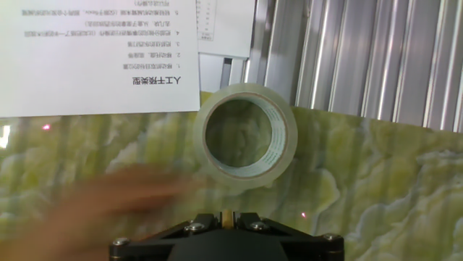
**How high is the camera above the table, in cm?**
The camera is at 36.1 centimeters.

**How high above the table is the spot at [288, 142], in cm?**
It's 6.0 centimeters up.

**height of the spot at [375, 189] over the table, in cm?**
Its height is 0.0 centimeters.

